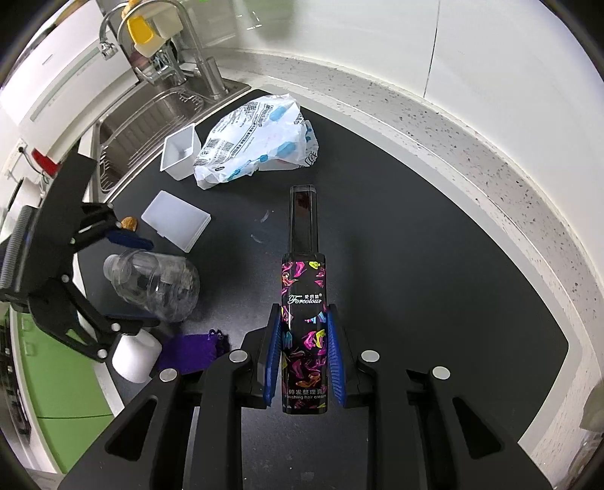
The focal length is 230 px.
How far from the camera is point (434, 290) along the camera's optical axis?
0.18 m

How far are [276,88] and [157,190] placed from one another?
0.885 feet

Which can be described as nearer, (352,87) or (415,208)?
(415,208)

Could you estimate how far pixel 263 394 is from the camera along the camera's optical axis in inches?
2.57

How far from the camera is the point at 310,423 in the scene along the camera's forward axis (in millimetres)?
158

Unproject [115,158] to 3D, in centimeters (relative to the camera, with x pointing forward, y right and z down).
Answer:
(45.2, -53.2, -27.5)

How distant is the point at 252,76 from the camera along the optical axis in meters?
0.38

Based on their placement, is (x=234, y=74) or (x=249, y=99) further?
(x=234, y=74)

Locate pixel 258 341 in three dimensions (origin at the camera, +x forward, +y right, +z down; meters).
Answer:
(0.090, -0.018, 0.036)

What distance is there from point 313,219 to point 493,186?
22.8 cm

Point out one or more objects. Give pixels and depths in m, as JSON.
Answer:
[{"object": "black hair cream tube", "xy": [304, 287], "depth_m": 0.112}, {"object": "steel sink", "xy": [151, 117], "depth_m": 0.488}]

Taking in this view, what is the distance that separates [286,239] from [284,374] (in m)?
0.14

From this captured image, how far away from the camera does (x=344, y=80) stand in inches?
10.10

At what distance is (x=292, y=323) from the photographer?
0.11 meters

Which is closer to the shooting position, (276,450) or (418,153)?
(276,450)

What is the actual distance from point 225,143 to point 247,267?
0.14 m

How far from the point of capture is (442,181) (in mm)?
224

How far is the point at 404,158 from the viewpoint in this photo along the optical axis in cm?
24.1
